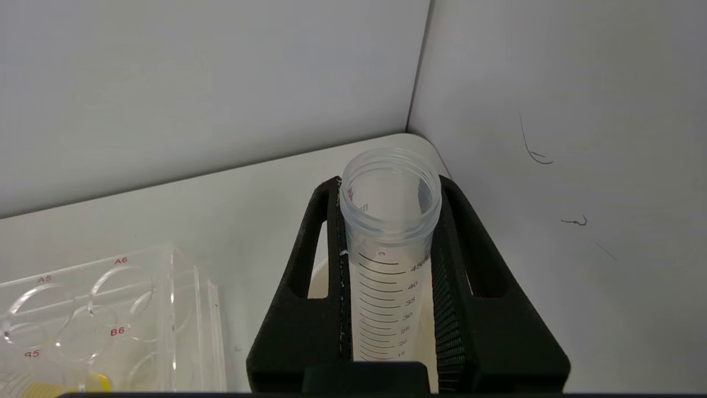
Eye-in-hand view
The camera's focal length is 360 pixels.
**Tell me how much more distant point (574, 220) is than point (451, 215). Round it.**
7 centimeters

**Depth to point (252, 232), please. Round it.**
27 centimeters

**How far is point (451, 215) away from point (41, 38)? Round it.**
23 centimeters

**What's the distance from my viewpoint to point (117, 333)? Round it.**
19 centimeters

